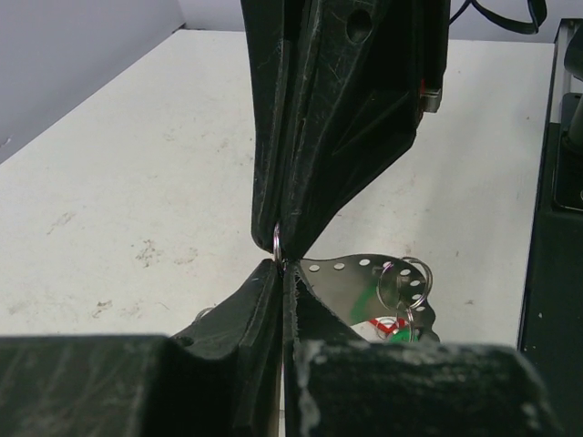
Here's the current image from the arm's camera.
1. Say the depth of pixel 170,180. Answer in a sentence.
It's 19.5 inches away.
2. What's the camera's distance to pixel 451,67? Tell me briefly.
Estimated at 22.3 inches.
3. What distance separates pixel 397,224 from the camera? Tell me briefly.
Depth: 15.2 inches.
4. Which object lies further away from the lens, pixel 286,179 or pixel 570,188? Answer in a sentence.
I'd go with pixel 570,188.
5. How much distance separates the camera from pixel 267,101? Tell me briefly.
Depth: 5.5 inches.
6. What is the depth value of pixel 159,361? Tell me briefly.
Close to 1.4 inches.
